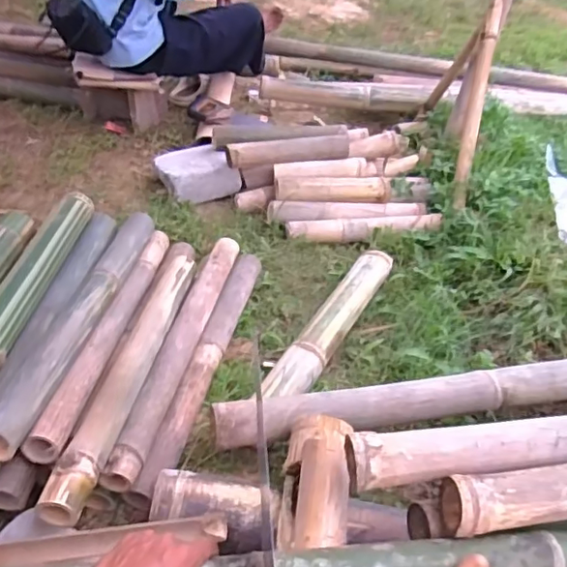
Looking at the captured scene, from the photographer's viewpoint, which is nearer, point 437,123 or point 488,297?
point 488,297

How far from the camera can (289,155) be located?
5.004 ft

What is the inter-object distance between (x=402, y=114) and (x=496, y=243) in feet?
3.39

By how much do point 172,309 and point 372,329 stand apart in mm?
445

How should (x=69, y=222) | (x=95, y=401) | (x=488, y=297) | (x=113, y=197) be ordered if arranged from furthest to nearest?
(x=113, y=197), (x=488, y=297), (x=69, y=222), (x=95, y=401)

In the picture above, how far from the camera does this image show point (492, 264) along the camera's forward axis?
4.301 feet

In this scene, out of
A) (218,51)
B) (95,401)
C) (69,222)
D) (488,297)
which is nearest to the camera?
(95,401)

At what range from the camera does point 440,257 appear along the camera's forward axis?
139.4 cm

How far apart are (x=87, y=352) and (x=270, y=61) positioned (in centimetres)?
193.5

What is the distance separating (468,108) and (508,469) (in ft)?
4.04

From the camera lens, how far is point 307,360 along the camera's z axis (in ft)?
3.36

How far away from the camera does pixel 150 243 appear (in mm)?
1200

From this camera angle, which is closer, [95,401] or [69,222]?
[95,401]

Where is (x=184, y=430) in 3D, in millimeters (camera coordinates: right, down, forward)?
(-162, 239, 914)

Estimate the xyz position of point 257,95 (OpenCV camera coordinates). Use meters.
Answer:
(-0.103, -0.757, 2.252)

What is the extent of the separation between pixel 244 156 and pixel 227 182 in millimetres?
95

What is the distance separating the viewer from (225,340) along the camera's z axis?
107.4cm

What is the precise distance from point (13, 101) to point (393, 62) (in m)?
1.58

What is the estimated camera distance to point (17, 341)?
0.86 meters

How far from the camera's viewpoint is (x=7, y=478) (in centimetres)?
75.0

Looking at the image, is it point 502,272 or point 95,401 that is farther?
point 502,272

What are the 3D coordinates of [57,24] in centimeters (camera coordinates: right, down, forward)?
(-68.7, -78.7, 170.2)

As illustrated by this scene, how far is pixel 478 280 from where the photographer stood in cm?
129.2
